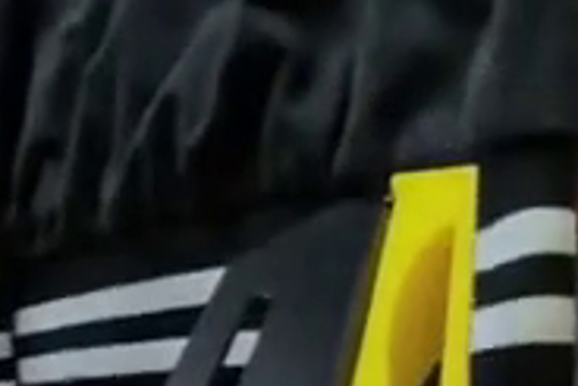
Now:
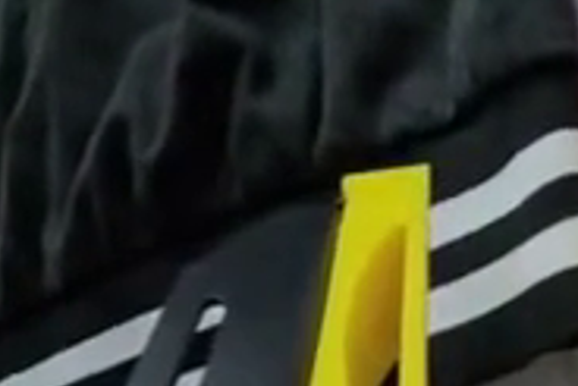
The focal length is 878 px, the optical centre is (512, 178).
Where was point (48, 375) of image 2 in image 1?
[95, 305]
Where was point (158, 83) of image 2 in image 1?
[208, 71]
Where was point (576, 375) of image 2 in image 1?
out of view
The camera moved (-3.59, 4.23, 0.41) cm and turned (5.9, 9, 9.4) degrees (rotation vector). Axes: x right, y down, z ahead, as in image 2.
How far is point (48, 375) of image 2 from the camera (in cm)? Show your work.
In image 1: (95, 305)
Lens distortion: too large to triangulate
Depth: about 27.8 cm
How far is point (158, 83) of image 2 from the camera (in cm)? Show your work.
In image 1: (208, 71)
Lens distortion: too large to triangulate
Depth: about 25.9 cm
